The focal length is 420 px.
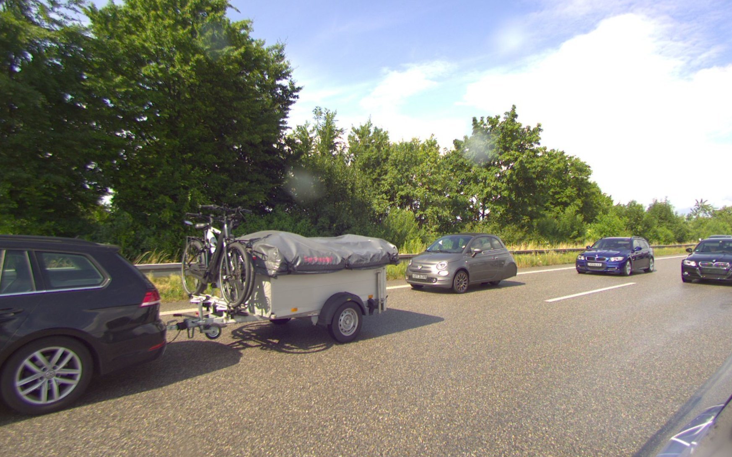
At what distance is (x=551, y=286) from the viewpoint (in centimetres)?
1166

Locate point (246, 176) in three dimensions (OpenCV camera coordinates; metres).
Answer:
(-4.40, -1.85, 15.13)

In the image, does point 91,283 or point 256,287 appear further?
point 256,287

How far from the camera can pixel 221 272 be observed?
5247mm

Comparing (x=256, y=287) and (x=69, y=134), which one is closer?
(x=256, y=287)

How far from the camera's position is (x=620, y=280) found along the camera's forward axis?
13440 millimetres

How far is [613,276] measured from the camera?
1492 cm

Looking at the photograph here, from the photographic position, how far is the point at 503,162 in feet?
102

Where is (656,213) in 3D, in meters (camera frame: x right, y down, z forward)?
(34.54, -1.77, 51.00)

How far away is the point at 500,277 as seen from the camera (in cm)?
1169

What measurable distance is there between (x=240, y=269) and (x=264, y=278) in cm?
35

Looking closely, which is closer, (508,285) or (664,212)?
(508,285)

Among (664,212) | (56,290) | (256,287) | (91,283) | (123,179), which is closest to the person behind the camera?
(56,290)

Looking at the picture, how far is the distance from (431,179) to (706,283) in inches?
537

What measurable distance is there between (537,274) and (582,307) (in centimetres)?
677

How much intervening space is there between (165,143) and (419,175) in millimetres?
14326

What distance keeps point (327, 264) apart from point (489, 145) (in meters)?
22.9

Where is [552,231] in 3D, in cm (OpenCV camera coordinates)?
(1387, 19, 3153)

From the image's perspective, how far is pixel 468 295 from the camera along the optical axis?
10046 millimetres

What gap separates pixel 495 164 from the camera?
3103cm

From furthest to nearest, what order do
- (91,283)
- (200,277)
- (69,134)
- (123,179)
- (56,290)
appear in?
(123,179) > (69,134) > (200,277) > (91,283) > (56,290)

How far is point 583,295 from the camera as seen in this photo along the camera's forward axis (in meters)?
10.1

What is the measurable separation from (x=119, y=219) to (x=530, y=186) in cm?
2336
